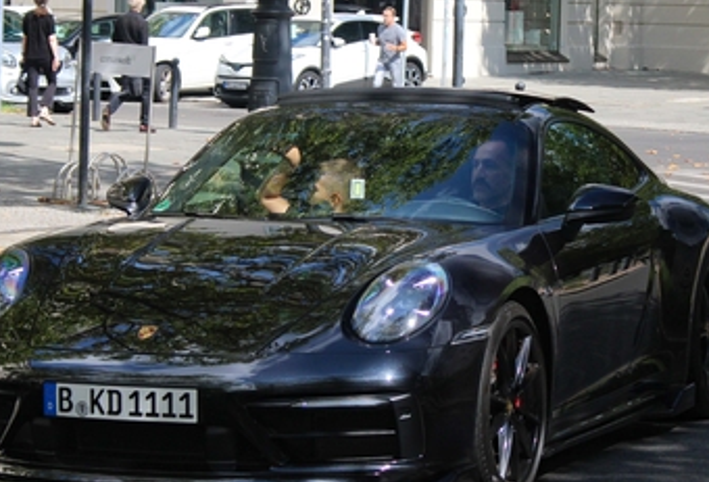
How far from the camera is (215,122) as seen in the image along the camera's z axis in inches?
1195

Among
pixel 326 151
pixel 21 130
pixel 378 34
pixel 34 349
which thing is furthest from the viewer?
pixel 378 34

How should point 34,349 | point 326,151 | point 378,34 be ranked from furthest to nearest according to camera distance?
point 378,34 → point 326,151 → point 34,349

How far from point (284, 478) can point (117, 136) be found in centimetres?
2015

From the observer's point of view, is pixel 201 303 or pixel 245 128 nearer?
pixel 201 303

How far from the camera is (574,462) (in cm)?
793

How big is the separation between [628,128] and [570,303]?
78.7 ft

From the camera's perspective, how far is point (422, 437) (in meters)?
6.41

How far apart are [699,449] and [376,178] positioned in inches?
70.3

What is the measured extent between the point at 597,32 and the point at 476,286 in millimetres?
43698

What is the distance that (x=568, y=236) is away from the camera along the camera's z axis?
7.55 meters

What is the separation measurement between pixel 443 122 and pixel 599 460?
1.45 m

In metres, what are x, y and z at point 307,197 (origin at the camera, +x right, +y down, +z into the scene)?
(-0.17, -0.16, 7.57)

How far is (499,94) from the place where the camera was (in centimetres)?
821

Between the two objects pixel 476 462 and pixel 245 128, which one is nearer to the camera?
pixel 476 462

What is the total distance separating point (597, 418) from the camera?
775cm

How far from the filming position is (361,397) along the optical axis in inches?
248

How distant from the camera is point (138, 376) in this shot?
20.5 ft

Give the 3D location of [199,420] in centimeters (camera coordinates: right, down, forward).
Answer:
(-47, 54, 622)

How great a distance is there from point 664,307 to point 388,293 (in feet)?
6.91

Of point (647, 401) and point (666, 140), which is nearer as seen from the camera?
point (647, 401)

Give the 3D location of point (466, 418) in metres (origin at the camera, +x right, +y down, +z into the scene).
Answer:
(0.36, 0.56, 6.56)

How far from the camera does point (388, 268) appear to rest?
21.9 feet
